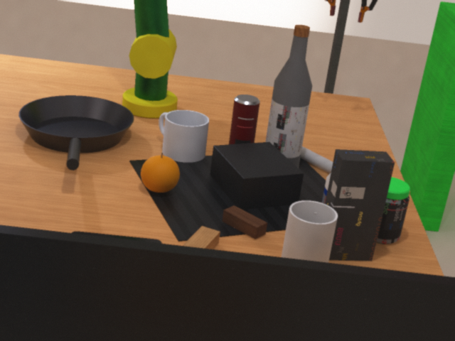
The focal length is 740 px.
At its longest, the can measures roughly 0.10 m.
The width of the can is 0.05 m.
The mug seen at 308,234 and the box seen at 256,175 differ in depth, and the closer of them is the mug.
Measured point to point, the bottle seen at 291,100 and the mug seen at 308,234 are 0.40 m apart.
